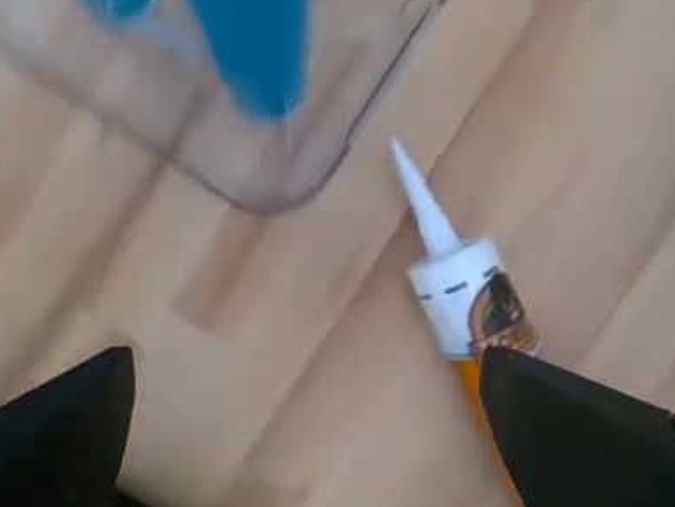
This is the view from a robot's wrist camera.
Measured from the camera, point column 82, row 35 is 0.335 metres away.
Measured from the camera, point column 59, row 424 is 0.069 metres away.
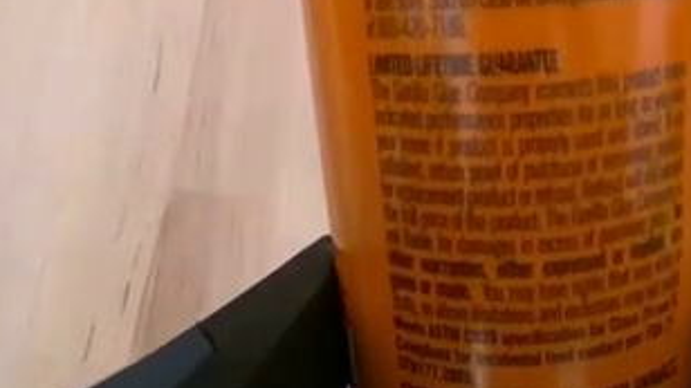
Measured from the camera, point column 559, row 149 is 0.072 metres away.
Measured from the camera, point column 75, row 102 is 0.325 metres away.
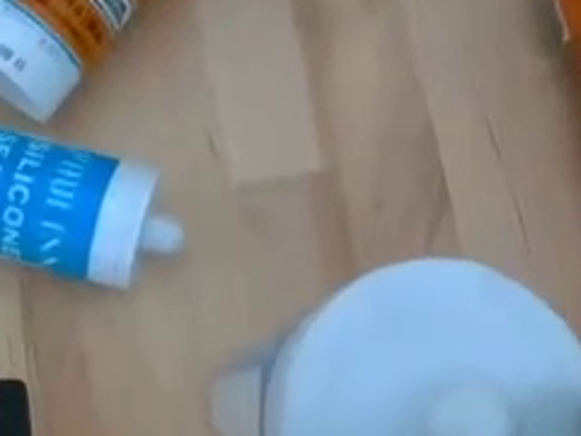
Measured from the camera, point column 528, row 27 is 0.375 metres away.
Measured from the camera, point column 315, row 27 is 0.359 metres away.
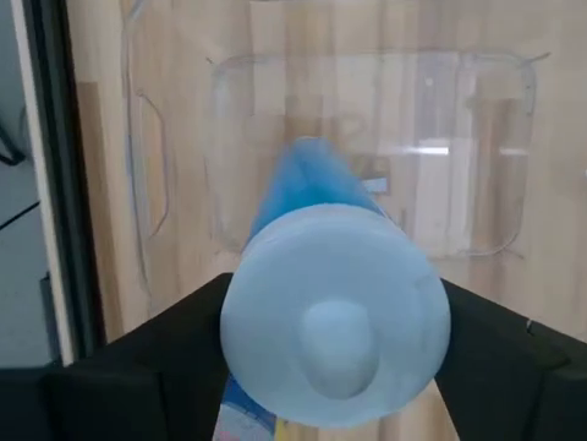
Measured from the camera, point column 286, row 232 is 0.079 metres away.
Measured from the camera, point column 322, row 305 is 0.078 metres away.
